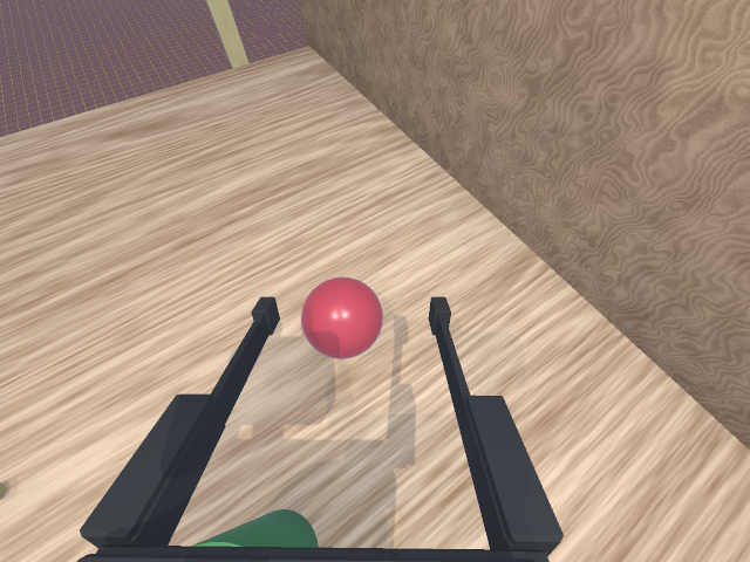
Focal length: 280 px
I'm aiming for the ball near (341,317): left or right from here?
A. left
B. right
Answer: A
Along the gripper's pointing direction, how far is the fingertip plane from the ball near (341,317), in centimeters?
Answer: 1.9 centimeters
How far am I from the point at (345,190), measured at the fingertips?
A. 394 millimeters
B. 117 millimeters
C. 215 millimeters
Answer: C
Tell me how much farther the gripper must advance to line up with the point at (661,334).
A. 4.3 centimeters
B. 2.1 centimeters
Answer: A
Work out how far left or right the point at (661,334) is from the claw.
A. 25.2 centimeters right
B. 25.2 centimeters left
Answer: A
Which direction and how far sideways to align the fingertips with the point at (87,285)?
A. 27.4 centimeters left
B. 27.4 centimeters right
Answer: A
